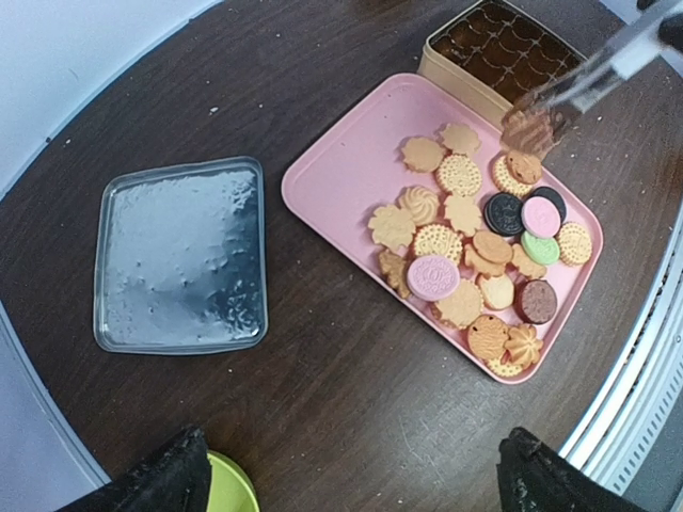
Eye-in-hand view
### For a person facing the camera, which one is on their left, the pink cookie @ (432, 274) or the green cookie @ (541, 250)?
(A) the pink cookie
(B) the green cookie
(B) the green cookie

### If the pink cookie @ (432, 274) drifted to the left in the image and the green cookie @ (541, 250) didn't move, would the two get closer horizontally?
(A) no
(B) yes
(A) no

